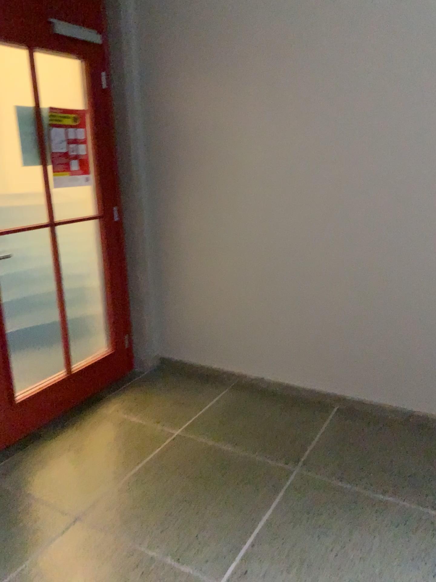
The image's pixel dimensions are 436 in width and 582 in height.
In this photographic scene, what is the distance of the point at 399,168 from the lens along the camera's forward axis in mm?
2391

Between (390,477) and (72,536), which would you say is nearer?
(72,536)

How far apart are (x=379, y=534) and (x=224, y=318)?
62.4 inches

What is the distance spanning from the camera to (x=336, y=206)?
2.61m

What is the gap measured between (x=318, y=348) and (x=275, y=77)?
1.54m

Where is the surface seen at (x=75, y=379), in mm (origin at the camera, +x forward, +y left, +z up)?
(2887, 848, -567)

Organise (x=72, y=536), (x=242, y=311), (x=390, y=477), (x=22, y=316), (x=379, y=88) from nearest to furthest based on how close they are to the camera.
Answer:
(x=72, y=536) < (x=390, y=477) < (x=379, y=88) < (x=22, y=316) < (x=242, y=311)

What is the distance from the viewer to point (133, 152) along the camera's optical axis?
3.10 m

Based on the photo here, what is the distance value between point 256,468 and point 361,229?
1323 millimetres

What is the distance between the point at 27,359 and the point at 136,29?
204 cm

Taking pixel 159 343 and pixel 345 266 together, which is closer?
pixel 345 266

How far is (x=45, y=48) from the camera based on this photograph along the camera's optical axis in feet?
8.02

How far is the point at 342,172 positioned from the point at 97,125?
1457 mm

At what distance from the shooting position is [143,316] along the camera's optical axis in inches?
133

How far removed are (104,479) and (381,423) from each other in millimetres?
1462

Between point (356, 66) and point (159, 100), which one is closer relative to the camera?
point (356, 66)

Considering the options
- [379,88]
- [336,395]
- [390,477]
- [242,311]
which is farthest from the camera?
[242,311]

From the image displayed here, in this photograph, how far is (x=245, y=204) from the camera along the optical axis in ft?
9.44

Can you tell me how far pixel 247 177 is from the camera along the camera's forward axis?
9.27 feet

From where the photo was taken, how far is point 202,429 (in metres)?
2.61

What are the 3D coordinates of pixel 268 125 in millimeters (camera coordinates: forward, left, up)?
(2682, -282, 884)

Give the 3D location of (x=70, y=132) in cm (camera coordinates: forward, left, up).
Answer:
(267, 81, 84)

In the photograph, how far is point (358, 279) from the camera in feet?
8.65
